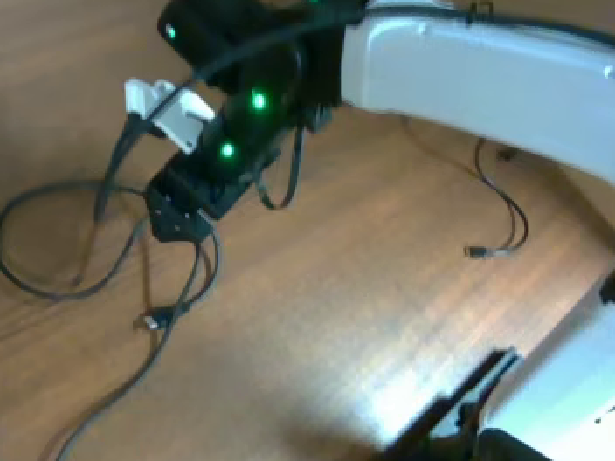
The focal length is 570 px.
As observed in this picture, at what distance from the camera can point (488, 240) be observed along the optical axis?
82.6cm

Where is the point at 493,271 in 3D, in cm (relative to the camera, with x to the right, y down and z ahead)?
(25.1, 5.7, 80.3)

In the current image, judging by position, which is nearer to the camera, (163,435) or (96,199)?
(163,435)

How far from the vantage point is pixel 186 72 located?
748 millimetres

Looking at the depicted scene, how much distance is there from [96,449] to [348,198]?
0.43m

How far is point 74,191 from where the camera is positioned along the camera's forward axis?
1.970 ft

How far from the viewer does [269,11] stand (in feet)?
1.35

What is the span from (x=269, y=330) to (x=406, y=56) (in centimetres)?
36.7

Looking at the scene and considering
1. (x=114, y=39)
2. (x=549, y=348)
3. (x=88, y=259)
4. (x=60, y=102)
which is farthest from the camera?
(x=114, y=39)

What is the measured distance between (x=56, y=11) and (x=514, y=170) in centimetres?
70.3

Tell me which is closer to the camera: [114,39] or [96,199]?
[96,199]

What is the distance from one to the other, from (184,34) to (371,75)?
15.0 centimetres

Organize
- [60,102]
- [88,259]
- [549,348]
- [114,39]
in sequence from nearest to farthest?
[549,348]
[88,259]
[60,102]
[114,39]

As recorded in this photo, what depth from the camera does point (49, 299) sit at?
0.53 meters

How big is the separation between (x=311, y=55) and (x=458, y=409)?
45.4 centimetres

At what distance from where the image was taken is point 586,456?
0.73 metres

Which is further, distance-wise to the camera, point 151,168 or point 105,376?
point 151,168

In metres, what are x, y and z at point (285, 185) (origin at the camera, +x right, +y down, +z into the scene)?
(-0.029, -0.056, 0.724)

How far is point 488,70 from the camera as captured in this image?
0.31 meters

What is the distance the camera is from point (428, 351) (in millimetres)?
694

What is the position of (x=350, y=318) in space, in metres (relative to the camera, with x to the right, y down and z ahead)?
(0.048, 0.104, 0.671)

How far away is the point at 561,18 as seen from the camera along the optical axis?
0.87 metres

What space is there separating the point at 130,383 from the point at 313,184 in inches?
13.69
